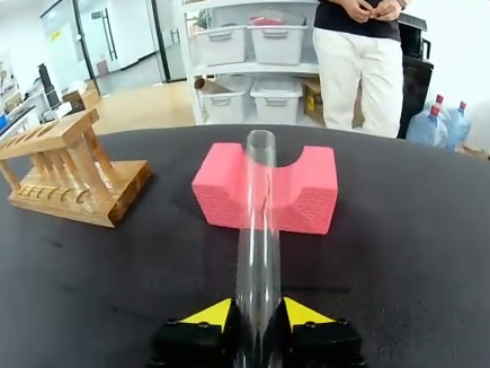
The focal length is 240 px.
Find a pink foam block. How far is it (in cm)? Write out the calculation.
Position in the image: (308, 191)
Endpoints: (193, 181), (337, 191)
Size in pixels = √((337 − 193)² + (191 − 181)²) = 144 px
Real size ≈ 8.2 cm
Distance = focal length × real size / size in pixels = 240 × 8.2 / 144 = 13.7 cm
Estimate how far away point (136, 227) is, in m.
0.16
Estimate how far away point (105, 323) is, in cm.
10.9
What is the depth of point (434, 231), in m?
0.14
